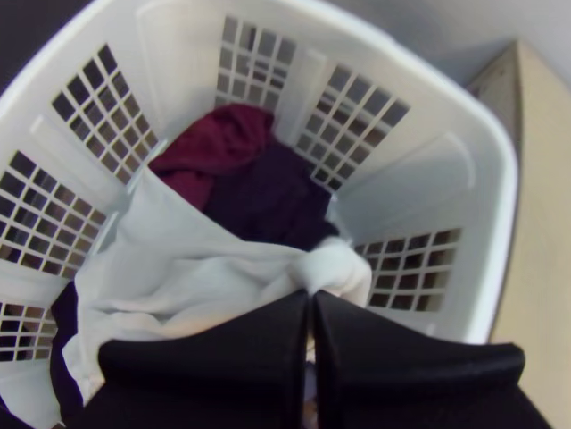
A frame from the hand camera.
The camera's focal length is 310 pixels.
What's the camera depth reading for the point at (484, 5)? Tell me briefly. About 300 millimeters.
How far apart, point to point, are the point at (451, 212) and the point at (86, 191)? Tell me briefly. Best guess: 385 millimeters.
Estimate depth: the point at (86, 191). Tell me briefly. Around 300 millimeters.
